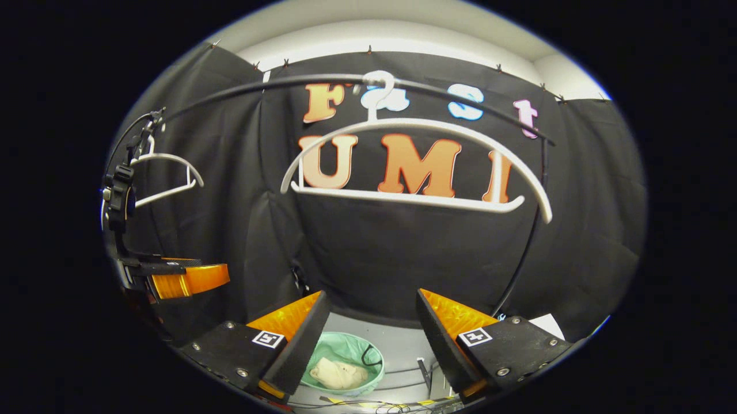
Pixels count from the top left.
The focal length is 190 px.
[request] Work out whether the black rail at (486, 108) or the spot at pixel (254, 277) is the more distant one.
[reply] The spot at pixel (254, 277).
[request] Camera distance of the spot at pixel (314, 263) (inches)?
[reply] Around 46.8in.
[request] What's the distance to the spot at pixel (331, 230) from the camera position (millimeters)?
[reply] Around 1031mm.
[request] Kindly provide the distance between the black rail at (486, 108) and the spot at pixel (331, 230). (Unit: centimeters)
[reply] Around 97.6cm.
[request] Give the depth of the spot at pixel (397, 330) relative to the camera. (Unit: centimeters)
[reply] Around 104.5cm.
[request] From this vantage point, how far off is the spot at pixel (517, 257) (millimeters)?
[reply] Around 815mm.
